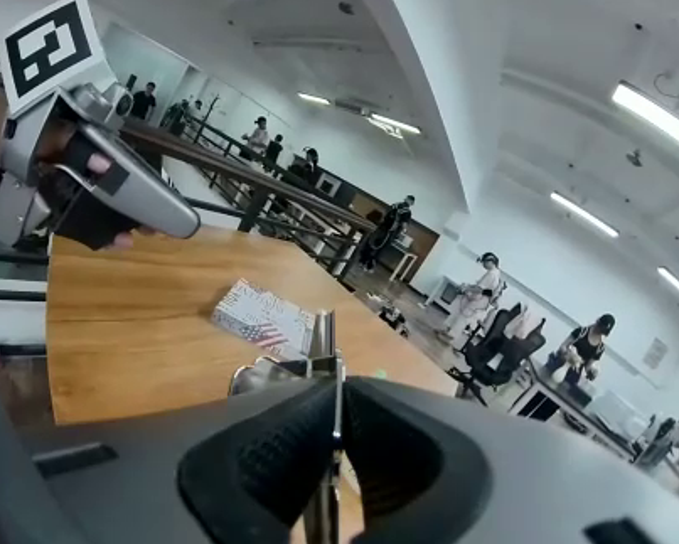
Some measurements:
### Which sits closer to the camera, the surface at 371,393 or the surface at 374,74, in this frame?
[A] the surface at 374,74
[B] the surface at 371,393
B

### Tell me the distance between the camera and the surface at 442,250.
[A] 3.7 feet
[B] 7.8 feet
[C] 16.1 feet
[D] 33.4 feet
C

### What's farther from the viewpoint: the surface at 334,64 or the surface at 347,101?
[A] the surface at 334,64
[B] the surface at 347,101
B

